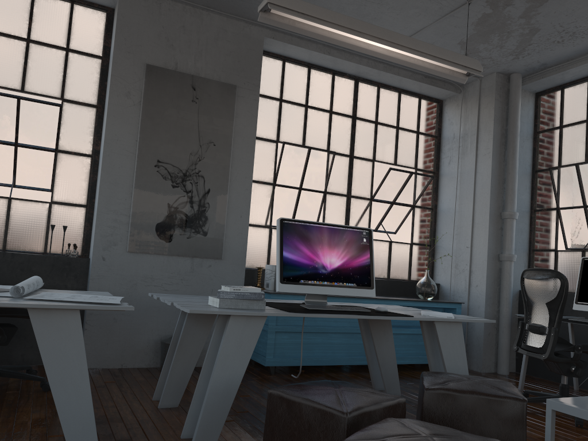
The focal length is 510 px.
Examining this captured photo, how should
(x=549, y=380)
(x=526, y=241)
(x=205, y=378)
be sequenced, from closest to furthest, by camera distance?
1. (x=205, y=378)
2. (x=549, y=380)
3. (x=526, y=241)

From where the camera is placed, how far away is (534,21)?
14.7 feet

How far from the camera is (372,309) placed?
350 cm

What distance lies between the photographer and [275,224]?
5.46 metres

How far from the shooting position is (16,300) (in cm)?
231

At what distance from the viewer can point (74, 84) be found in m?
4.48

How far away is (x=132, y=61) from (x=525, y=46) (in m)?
3.71

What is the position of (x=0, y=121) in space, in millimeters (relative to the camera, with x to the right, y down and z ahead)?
(-2363, -911, 4096)

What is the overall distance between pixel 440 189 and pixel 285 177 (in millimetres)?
2071

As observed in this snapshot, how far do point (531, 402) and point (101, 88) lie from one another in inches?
179

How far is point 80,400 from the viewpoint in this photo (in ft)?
7.55

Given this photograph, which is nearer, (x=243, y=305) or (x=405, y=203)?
(x=243, y=305)

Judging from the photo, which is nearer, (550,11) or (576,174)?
(550,11)

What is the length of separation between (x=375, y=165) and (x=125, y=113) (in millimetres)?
33142

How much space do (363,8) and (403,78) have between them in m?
1.42

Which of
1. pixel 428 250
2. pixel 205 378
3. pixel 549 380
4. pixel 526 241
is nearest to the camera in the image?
pixel 205 378

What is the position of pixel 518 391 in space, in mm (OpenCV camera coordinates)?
(1093, 763, 2481)

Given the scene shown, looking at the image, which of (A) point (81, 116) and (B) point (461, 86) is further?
(B) point (461, 86)

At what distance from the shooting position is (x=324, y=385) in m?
2.32

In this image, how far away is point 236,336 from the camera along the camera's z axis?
2642 millimetres

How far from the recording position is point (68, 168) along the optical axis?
444 cm

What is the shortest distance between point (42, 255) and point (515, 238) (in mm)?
4762

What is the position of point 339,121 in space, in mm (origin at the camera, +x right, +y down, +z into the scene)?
(510, -1265, 5687)
